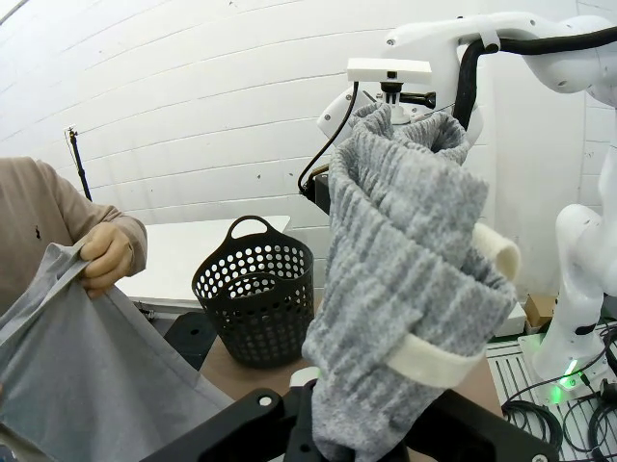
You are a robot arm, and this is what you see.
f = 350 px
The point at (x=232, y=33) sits 5.0 ft from the camera.
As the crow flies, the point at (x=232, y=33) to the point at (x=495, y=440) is 6.1 ft.
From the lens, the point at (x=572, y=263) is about 1.8 ft away.
